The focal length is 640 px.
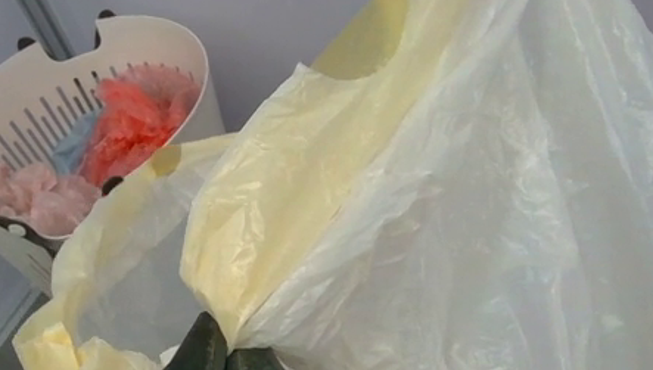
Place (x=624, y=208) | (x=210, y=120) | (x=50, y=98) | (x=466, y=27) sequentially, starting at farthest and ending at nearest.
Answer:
(x=50, y=98) > (x=210, y=120) > (x=624, y=208) > (x=466, y=27)

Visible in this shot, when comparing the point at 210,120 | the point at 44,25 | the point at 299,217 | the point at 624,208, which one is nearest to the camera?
the point at 299,217

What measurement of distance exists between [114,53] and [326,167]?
800 mm

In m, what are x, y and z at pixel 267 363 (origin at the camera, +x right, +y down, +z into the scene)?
(-0.010, 0.030, 0.106)

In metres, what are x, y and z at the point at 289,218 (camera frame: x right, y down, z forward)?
(-0.007, 0.006, 0.118)

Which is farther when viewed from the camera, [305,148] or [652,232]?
[652,232]

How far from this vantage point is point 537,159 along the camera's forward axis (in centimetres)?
16.0

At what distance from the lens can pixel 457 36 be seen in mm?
144

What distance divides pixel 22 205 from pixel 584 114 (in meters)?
0.679

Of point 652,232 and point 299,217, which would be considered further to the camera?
point 652,232

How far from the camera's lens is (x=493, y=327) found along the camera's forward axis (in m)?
0.157

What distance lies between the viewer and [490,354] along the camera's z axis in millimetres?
156

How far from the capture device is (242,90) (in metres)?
0.925

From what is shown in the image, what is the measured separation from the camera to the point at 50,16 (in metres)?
0.965

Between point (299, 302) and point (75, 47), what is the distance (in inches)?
39.21

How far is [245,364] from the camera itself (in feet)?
0.344

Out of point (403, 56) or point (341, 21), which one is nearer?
point (403, 56)

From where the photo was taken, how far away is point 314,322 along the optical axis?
0.120 meters

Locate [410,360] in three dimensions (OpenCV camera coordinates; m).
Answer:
(0.019, 0.040, 0.147)

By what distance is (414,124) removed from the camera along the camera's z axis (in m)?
0.134

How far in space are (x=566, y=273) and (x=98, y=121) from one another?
0.815 m

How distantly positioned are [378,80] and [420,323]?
0.185 ft
